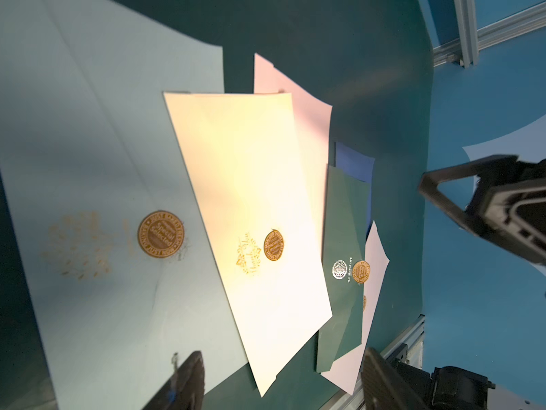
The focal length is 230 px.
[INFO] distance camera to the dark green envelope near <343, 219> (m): 0.28
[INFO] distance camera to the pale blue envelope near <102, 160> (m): 0.12
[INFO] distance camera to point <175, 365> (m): 0.14
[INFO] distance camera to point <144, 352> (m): 0.13
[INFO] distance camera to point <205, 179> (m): 0.15
